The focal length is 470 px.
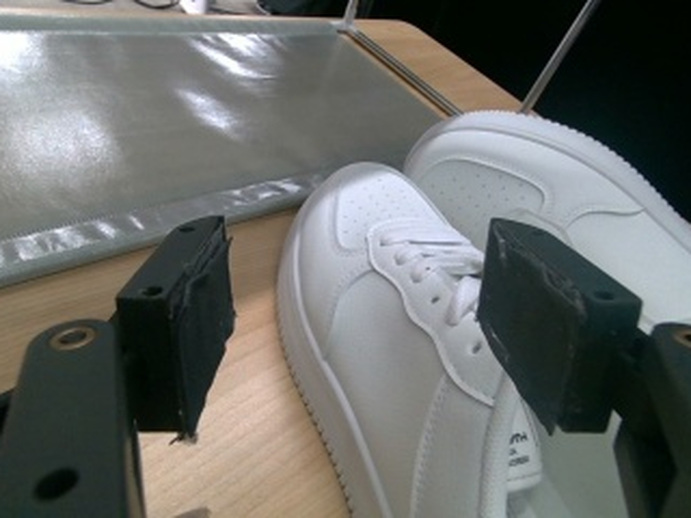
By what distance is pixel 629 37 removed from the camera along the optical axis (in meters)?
0.844

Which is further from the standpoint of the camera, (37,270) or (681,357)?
(37,270)

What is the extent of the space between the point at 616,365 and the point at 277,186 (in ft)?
0.905

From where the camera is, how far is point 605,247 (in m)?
0.253

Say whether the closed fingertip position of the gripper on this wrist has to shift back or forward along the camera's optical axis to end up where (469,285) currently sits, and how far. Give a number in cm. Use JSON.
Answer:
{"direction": "forward", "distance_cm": 6.3}

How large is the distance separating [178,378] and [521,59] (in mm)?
1159

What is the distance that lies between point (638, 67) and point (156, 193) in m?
0.892

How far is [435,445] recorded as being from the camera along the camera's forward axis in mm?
151

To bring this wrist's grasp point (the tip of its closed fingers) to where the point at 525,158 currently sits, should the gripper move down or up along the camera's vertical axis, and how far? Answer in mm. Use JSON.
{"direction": "up", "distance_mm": 54}

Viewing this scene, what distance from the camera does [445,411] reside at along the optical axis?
0.151 m

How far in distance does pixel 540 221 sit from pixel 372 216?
97mm

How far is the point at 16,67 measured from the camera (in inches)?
12.69

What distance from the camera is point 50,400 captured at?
0.059 meters

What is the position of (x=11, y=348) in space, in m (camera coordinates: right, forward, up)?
(-0.146, 0.198, -0.039)

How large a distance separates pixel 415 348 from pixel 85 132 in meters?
0.263

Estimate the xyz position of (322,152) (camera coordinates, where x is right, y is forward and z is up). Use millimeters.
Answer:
(-19, 377, 86)

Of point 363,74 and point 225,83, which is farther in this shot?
point 363,74

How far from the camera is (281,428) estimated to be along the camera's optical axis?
8.45 inches

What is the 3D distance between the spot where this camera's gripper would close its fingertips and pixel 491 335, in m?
0.039

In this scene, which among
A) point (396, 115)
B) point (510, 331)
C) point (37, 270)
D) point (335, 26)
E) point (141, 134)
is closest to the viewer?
point (510, 331)

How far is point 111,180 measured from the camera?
0.281 meters

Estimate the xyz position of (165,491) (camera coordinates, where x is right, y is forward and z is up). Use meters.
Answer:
(-0.071, 0.182, -0.092)

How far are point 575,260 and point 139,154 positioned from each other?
0.289 meters

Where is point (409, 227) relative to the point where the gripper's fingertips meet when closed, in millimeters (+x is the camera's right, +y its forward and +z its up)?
(30, 125, 11)

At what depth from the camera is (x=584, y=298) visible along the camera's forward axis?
0.249ft

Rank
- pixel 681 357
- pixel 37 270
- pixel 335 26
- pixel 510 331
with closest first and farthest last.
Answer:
pixel 681 357 < pixel 510 331 < pixel 37 270 < pixel 335 26

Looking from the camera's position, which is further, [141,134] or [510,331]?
[141,134]
